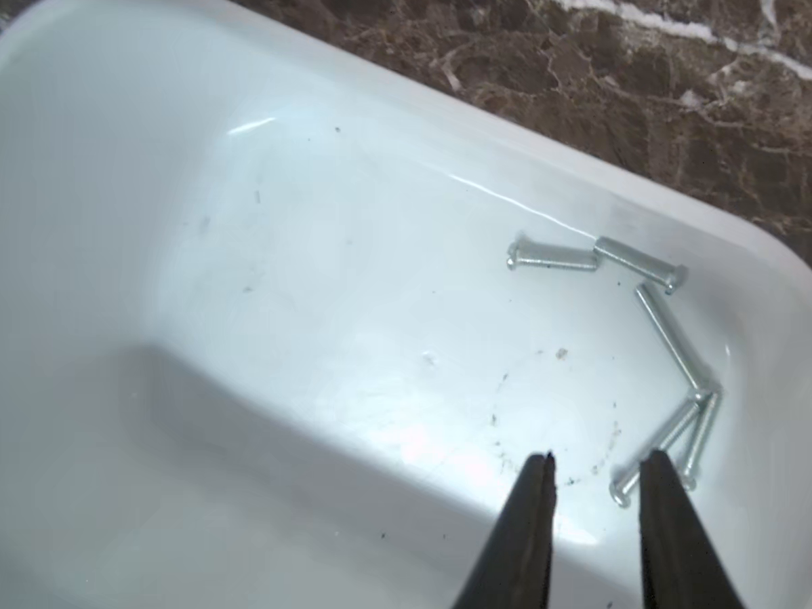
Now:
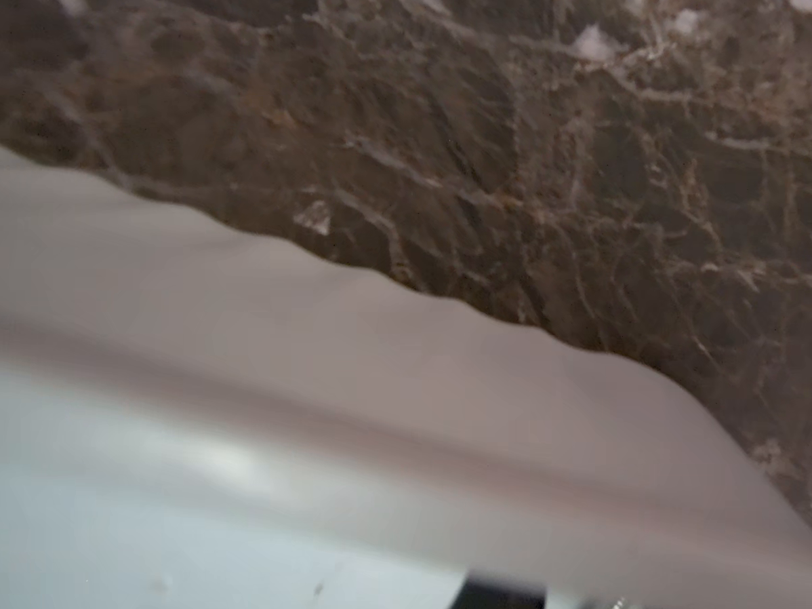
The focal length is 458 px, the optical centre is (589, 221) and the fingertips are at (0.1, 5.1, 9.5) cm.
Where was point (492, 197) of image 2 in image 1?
[635, 175]
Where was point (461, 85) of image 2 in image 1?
[622, 119]
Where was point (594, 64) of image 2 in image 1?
[690, 109]
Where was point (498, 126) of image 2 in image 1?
[640, 139]
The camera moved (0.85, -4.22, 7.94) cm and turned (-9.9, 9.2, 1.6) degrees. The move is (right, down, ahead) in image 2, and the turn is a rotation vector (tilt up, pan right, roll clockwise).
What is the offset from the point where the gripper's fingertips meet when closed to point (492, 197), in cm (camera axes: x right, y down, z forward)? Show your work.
In image 1: (635, 175)
Lens distortion: small
Corrected for the turn = (635, 175) rotated by (9.9, -9.2, -1.6) degrees = (559, 93)
Shift in y = 93 - 197 = -104 px
Pixels from centre = 93 - 221 = -128 px
Depth = (focal length * move down - pixels from centre * move ahead) / shift = (458 * (-4.22) - (-128) * 7.94) / (-104) = (-1932.76 - (-1016.32)) / (-104) = -916.44 / (-104) = 8.8 cm
Right of the camera = (x - centre x) * depth / focal length = (492 - 589) * 8.8 / 458 = -1.9 cm
Down from the camera = (y - centre y) * depth / focal length = (197 - 221) * 8.8 / 458 = -0.5 cm
From the fingertips = (right, down, depth) - fingertips = (-1.9, -0.5, 8.8) - (0.1, 5.1, 9.5) = (-2.0, -5.6, -0.7) cm
Would closing now pinch that exact spot? no
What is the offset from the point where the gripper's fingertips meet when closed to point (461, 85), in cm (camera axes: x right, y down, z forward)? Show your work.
In image 1: (622, 119)
Lens distortion: small
Corrected for the turn = (622, 119) rotated by (9.9, -9.2, -1.6) degrees = (544, 31)
Shift in x = 544 - 461 = 83 px
Pixels from centre = 544 - 589 = -45 px
Depth = (focal length * move right - pixels from centre * move ahead) / shift = (458 * 0.85 - (-45) * 7.94) / 83 = (389.3 - (-357.3)) / 83 = 746.6 / 83 = 9.0 cm
Right of the camera ≈ -2.5 cm
Down from the camera ≈ -2.5 cm
From the fingertips = (right, down, depth) - fingertips = (-2.5, -2.5, 9.0) - (0.1, 5.1, 9.5) = (-2.6, -7.6, -0.5) cm
Would closing now pinch that exact spot? no
